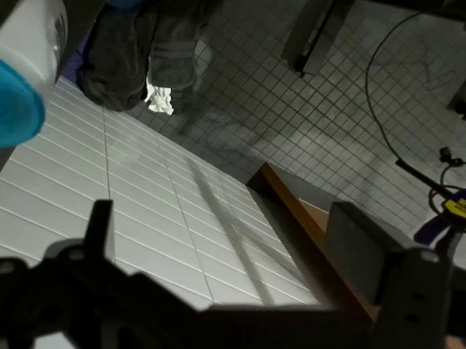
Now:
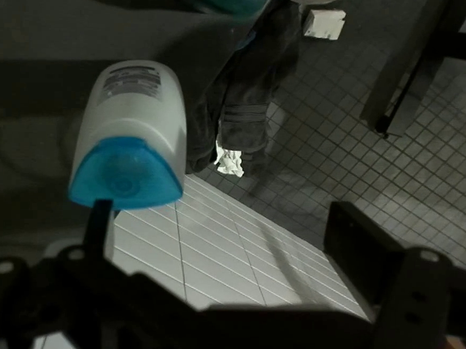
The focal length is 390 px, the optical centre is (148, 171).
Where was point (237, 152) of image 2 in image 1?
[167, 90]
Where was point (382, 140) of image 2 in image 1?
[299, 79]
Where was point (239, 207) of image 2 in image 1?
[169, 144]
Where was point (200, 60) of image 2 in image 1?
out of view
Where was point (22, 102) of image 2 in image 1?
out of view
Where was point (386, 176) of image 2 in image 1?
[301, 113]
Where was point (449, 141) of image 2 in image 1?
[356, 81]
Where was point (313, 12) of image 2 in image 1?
out of view
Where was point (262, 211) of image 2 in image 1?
[191, 148]
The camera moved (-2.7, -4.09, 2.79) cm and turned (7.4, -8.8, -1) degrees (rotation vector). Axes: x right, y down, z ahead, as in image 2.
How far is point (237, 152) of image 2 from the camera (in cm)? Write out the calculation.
Same point in image 1: (167, 90)
Lens distortion: small
Without the rotation = (167, 90) rotated by (-7.4, 8.8, 1) degrees = (228, 141)
Shift in y = 141 - 152 = -11 px
Pixels from centre = 141 - 171 = -30 px
Depth = (focal length * move down - pixels from centre * move ahead) / shift = (390 * (-4.09) - (-30) * 2.79) / (-11) = (-1595.1 - (-83.7)) / (-11) = -1511.4 / (-11) = 137.4 cm
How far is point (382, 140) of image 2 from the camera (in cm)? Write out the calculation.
Same point in image 1: (299, 79)
Lens distortion: small
Without the rotation = (299, 79) rotated by (-7.4, 8.8, 1) degrees = (370, 129)
Shift in x = 370 - 382 = -12 px
Pixels from centre = 370 - 148 = 222 px
Depth = (focal length * move right - pixels from centre * move ahead) / shift = (390 * (-2.7) - 222 * 2.79) / (-12) = (-1053 - 619.38) / (-12) = -1672.38 / (-12) = 139.4 cm
